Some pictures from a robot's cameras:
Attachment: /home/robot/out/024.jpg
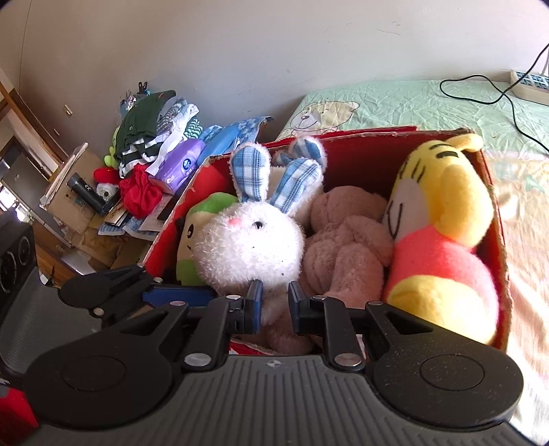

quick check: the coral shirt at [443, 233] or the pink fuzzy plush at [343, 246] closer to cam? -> the coral shirt
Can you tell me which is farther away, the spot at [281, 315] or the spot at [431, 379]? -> the spot at [281, 315]
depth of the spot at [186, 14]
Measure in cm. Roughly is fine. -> 52 centimeters
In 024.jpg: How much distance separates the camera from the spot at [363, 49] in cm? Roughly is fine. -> 47 centimeters
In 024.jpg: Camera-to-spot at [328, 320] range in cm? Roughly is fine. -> 8 centimeters
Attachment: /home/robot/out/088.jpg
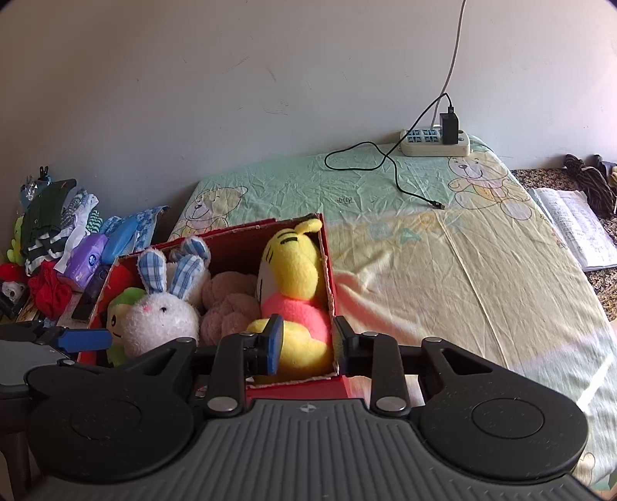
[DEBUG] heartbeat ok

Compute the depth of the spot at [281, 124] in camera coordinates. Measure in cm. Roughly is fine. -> 66 centimeters
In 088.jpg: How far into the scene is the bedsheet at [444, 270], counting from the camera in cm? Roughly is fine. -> 39 centimeters
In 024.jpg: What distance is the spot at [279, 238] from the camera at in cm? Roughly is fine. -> 17 centimeters
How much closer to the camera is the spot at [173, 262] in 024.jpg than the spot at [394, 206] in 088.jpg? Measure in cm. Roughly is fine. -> 25 centimeters
